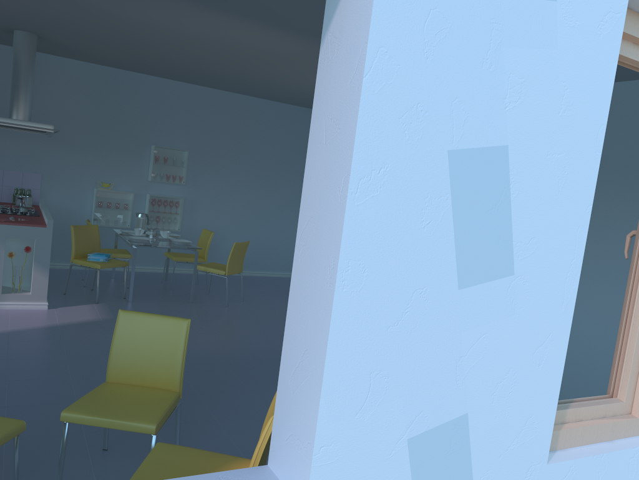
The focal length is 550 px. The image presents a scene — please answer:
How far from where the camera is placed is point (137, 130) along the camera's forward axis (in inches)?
275

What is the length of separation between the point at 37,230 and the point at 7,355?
1434 mm

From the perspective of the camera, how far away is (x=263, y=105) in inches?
304

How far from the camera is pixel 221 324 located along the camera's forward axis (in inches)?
205

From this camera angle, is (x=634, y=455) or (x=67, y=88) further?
(x=67, y=88)

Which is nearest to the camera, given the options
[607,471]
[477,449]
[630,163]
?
[477,449]

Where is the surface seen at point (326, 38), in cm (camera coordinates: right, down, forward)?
(1, -44, 122)

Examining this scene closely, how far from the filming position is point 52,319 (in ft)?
15.3

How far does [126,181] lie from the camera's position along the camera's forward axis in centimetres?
700

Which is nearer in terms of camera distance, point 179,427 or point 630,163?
point 179,427

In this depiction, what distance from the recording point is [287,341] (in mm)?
1288

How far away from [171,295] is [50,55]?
313 cm

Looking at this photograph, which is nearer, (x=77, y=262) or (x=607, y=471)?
(x=607, y=471)

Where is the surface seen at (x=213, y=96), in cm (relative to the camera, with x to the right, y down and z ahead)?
(-142, -191, 736)

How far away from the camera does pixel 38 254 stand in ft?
15.9

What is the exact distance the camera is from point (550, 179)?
137 centimetres

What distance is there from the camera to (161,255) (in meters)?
7.34

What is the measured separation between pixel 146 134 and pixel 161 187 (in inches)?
27.5

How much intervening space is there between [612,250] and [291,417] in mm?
3628

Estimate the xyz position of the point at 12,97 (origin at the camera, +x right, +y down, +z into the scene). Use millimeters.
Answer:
(-2976, -1375, 5358)

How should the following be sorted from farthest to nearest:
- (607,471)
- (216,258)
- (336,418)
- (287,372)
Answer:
1. (216,258)
2. (607,471)
3. (287,372)
4. (336,418)

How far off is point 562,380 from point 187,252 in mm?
4970

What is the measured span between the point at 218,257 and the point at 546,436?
6.54 meters
